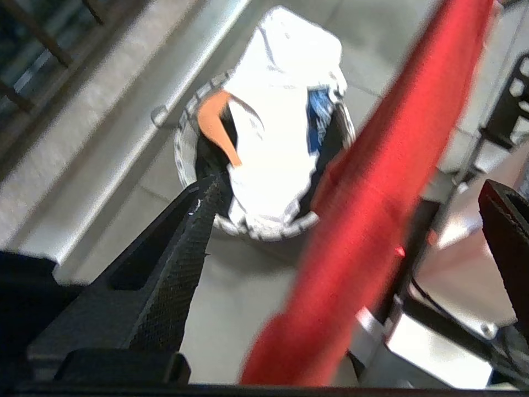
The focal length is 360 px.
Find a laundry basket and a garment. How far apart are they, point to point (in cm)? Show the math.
Laundry basket: pixel (196, 153), depth ≈ 77.8 cm
Garment: pixel (287, 66), depth ≈ 71.4 cm
Gap in the image plane ≈ 26.0 cm
Depth gap = 77.8 − 71.4 = 6.4 cm
Total distance = √(gap in the image plane² + depth gap²) = √(26.0² + 6.4²) = 26.8 cm
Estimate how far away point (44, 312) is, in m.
0.357
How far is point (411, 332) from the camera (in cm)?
51.1
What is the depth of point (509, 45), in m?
1.200
